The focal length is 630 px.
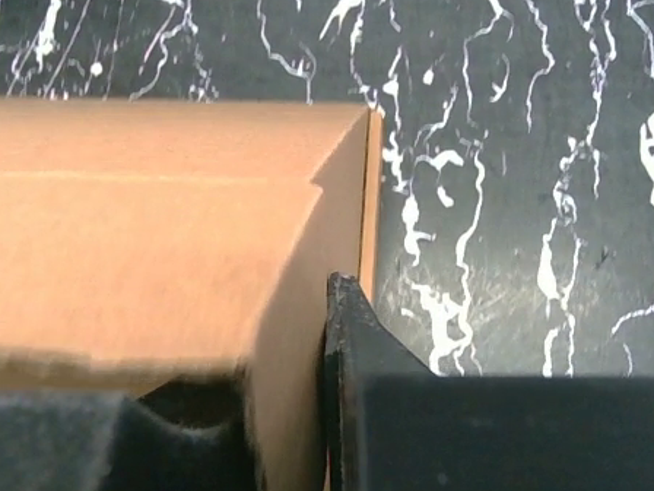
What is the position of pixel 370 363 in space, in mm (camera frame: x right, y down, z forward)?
(6, 17, 90)

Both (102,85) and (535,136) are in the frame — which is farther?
(102,85)

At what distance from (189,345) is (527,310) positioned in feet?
0.861

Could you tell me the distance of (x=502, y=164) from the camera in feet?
1.075

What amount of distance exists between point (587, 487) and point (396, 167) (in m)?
0.309

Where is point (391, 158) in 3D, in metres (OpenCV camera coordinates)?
(0.035, -0.046, 0.334)

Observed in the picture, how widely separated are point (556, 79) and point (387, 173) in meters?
0.105

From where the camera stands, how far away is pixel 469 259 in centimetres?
32.1

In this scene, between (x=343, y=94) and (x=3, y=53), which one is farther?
(x=3, y=53)

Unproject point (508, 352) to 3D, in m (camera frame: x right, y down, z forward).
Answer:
(0.090, 0.053, 0.311)

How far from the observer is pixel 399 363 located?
0.092 m

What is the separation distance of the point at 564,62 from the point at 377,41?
10.3 cm

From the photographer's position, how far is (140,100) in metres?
0.351

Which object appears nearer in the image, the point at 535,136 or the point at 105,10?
the point at 535,136

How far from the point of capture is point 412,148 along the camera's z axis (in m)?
0.334

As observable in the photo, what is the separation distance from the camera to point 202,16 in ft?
1.185

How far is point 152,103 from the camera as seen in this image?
332 millimetres

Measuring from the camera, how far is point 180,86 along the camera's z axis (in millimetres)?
355

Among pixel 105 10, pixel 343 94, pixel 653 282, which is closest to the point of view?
pixel 653 282

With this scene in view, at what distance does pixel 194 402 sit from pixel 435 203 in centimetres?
26.5

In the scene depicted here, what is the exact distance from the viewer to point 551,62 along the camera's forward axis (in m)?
0.335

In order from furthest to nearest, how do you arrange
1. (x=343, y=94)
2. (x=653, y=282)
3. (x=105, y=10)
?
(x=105, y=10)
(x=343, y=94)
(x=653, y=282)

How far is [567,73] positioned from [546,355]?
0.150 metres
